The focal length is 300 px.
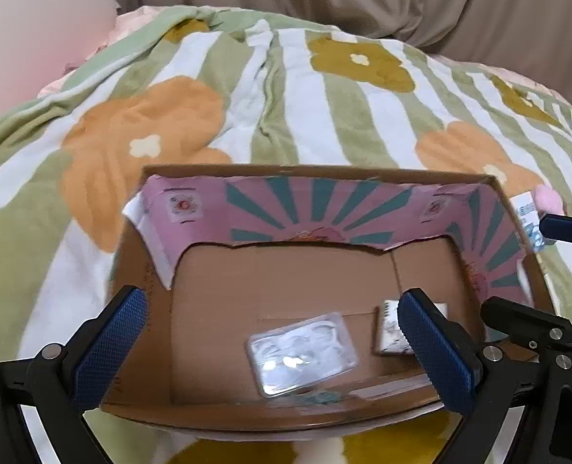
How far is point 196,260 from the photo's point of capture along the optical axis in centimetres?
27.2

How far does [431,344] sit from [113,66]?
50.8cm

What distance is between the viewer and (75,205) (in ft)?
0.769

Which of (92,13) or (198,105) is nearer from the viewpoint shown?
(198,105)

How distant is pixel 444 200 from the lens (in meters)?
0.247

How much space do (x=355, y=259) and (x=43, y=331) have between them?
289mm

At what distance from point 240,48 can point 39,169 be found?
395 millimetres

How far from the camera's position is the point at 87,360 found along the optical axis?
64 millimetres

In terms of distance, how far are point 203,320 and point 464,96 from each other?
0.745 meters

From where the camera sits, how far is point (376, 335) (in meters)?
0.246

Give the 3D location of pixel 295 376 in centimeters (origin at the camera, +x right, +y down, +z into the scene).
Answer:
(0.9, 11.5, 21.8)

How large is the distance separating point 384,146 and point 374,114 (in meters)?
0.078

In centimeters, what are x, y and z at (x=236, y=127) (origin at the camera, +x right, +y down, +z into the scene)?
(-7.3, -15.3, 41.7)

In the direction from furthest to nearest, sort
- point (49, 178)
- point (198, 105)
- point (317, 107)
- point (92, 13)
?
point (92, 13) > point (317, 107) > point (198, 105) > point (49, 178)

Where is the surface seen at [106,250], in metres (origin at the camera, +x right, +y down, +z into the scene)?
(-0.171, 0.021, 0.249)

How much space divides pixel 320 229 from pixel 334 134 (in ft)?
0.686

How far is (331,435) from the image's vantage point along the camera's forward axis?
4.86 inches

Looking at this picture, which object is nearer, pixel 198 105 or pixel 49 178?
pixel 49 178

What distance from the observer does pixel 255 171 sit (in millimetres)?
215

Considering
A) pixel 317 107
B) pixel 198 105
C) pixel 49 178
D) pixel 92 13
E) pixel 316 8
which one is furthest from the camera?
pixel 316 8

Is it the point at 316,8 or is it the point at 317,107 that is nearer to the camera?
the point at 317,107

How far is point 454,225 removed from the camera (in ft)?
0.942

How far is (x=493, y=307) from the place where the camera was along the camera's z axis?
0.122 metres
